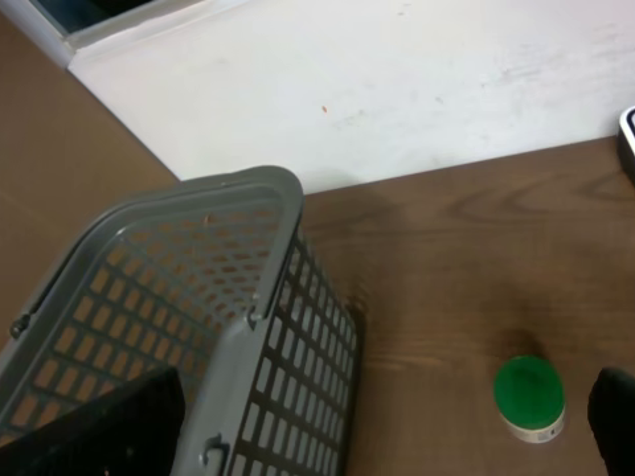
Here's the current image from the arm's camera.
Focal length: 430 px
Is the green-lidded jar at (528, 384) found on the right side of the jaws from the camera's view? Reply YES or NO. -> YES
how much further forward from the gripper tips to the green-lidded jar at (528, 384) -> About 24.1cm along the axis.
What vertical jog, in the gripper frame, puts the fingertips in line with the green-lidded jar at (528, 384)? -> Shift 23.7cm down.
